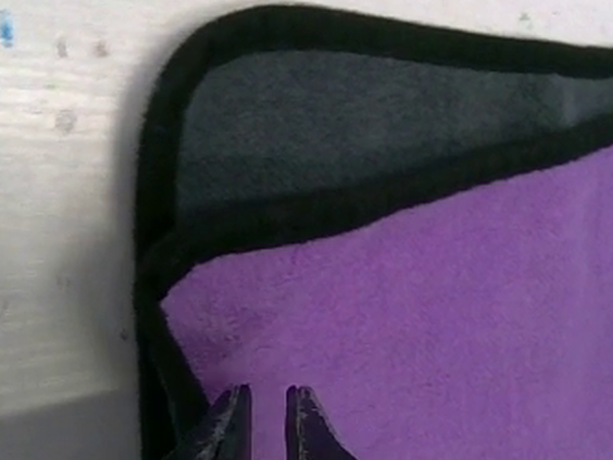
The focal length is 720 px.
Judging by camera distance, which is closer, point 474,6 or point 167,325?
point 167,325

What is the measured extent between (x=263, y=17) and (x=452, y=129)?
0.070 m

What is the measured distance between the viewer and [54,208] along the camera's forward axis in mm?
140

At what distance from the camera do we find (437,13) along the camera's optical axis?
0.666 ft

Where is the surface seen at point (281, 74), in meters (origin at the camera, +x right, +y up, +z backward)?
(-0.006, 0.036, -0.170)

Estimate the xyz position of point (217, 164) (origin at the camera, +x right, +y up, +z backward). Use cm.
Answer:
(-2.0, 1.5, -16.2)

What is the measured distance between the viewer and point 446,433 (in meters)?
0.209

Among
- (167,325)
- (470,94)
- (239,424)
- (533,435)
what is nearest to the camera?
(239,424)

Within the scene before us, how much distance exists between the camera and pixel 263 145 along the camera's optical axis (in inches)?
6.62

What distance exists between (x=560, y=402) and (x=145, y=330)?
0.162 meters

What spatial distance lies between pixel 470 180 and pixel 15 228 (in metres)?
0.127

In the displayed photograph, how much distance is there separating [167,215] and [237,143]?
0.96 inches

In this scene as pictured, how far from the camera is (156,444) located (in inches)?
6.03

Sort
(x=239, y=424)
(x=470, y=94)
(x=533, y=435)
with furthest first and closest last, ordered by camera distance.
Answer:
(x=533, y=435)
(x=470, y=94)
(x=239, y=424)

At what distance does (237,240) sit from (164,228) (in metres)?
0.017

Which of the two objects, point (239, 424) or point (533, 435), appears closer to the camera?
point (239, 424)

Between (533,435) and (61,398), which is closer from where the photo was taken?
(61,398)

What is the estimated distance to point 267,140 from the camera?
0.169 meters

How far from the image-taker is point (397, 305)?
194mm

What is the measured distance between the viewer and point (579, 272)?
247mm

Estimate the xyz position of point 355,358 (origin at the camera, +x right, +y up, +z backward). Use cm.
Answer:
(1.3, -3.4, -18.5)

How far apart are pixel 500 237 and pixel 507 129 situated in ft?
0.110

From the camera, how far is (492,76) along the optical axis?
0.713ft
